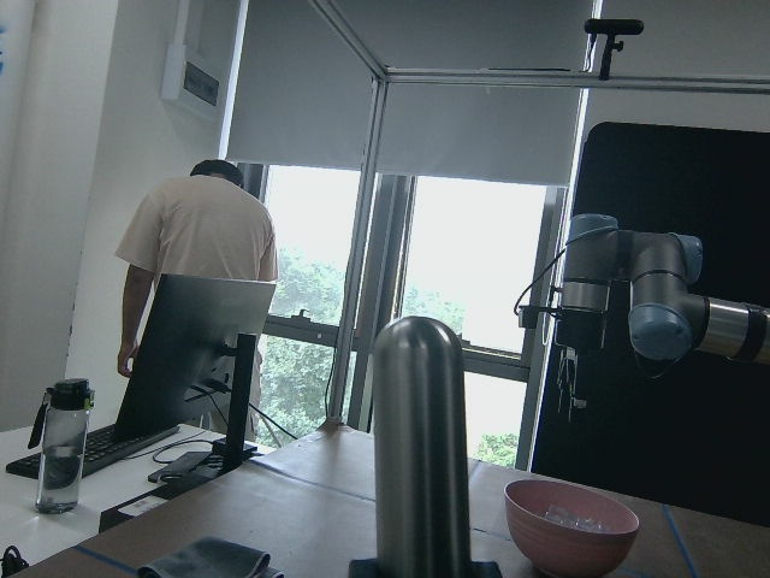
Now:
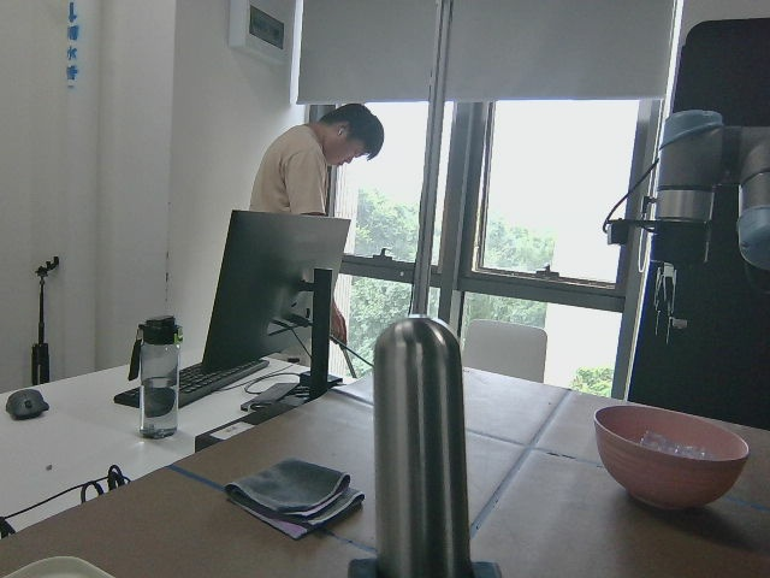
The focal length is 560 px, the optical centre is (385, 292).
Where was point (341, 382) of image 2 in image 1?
[256, 451]
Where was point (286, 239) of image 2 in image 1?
[211, 304]
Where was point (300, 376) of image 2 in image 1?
[213, 444]
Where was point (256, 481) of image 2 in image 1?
[172, 562]
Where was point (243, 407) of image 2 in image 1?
[152, 478]
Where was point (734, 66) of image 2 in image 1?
[626, 166]
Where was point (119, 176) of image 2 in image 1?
[29, 221]
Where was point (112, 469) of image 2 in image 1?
[9, 550]
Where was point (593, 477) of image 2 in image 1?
[503, 551]
